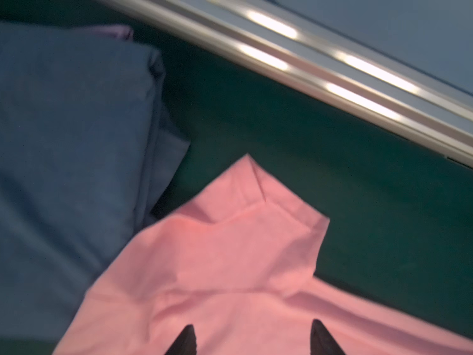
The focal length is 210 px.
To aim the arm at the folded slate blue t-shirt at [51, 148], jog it 0.145 m to the left and 0.047 m up.
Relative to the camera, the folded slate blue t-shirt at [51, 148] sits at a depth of 0.154 m.
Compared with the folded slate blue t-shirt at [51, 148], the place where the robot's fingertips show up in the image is lower.
